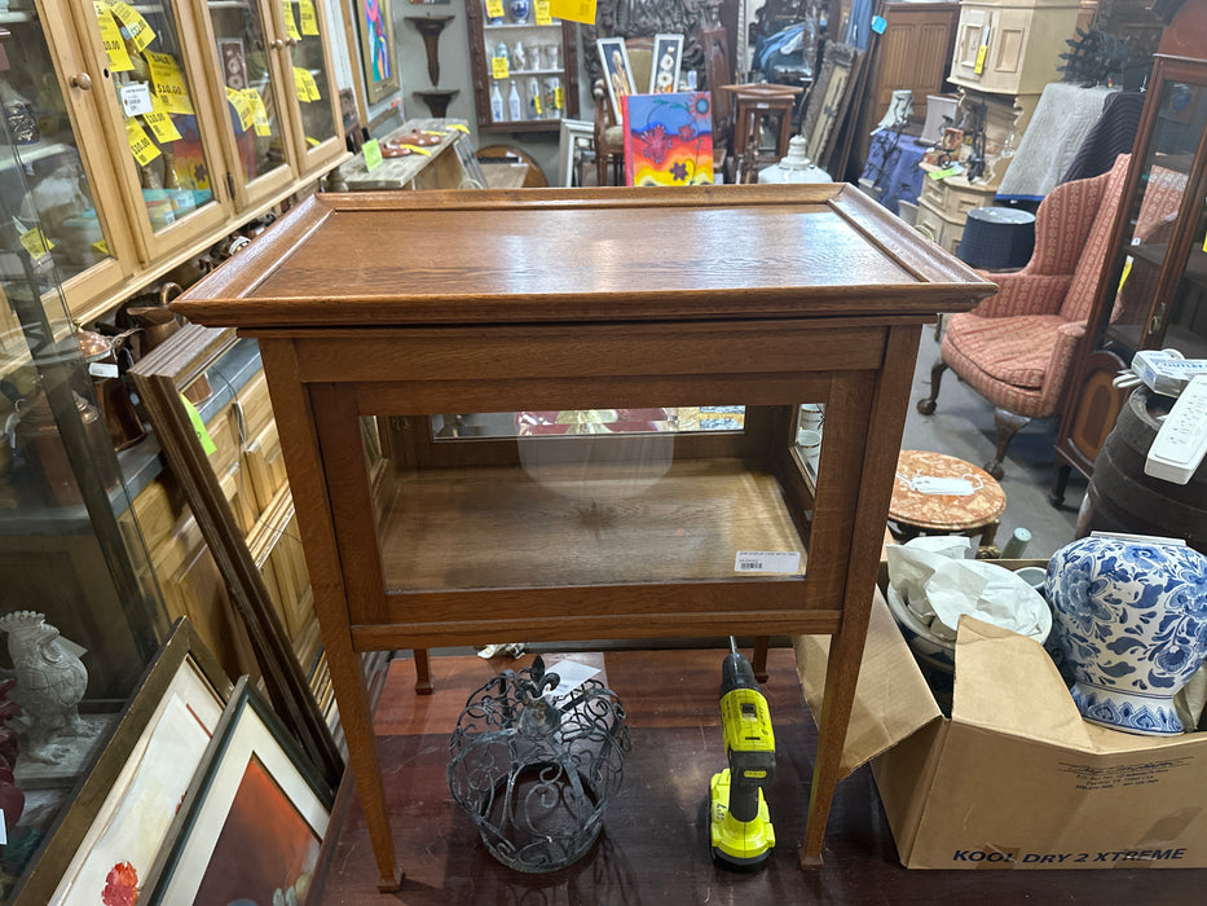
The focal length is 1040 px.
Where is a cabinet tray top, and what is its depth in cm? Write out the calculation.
Position in the image: (582, 262)
Opposite edges: (175, 307), (977, 275)
Size in pixels = √((977 - 175)² + (307 - 275)²) = 803 px
Physical size ≈ 71.1 cm
Distance = focal length · physical size / size in pixels = 1040 · 71.1 / 803 = 92.1 cm
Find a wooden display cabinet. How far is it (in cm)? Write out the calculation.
Position in the image: (587, 417)
Opposite edges: (277, 423), (904, 410)
Size in pixels = √((904 - 277)² + (423 - 410)²) = 627 px
Physical size ≈ 59.3 cm
Distance = focal length · physical size / size in pixels = 1040 · 59.3 / 627 = 98.4 cm
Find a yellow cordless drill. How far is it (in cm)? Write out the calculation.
Position in the image: (743, 770)
Opposite edges: (735, 643), (743, 866)
Size in pixels = √((743 - 735)² + (866 - 643)²) = 223 px
Physical size ≈ 25.3 cm
Distance = focal length · physical size / size in pixels = 1040 · 25.3 / 223 = 118.0 cm
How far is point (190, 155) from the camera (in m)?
1.421
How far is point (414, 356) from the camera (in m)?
0.879
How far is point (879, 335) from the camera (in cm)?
88.8
